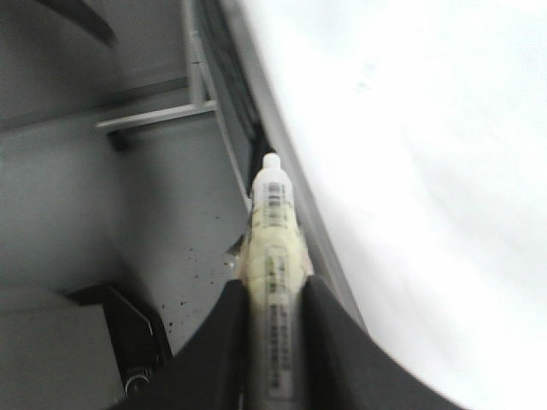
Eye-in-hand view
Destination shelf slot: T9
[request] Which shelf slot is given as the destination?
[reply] The destination shelf slot is T9.
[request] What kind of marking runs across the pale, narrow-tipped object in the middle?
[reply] Dark bands or print
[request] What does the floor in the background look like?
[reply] It is a plain grey floor with a fairly smooth look.
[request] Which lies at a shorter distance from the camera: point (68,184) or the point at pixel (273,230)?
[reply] The point at pixel (273,230)
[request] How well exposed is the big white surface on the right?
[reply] It is very bright and looks washed out, with little detail showing.
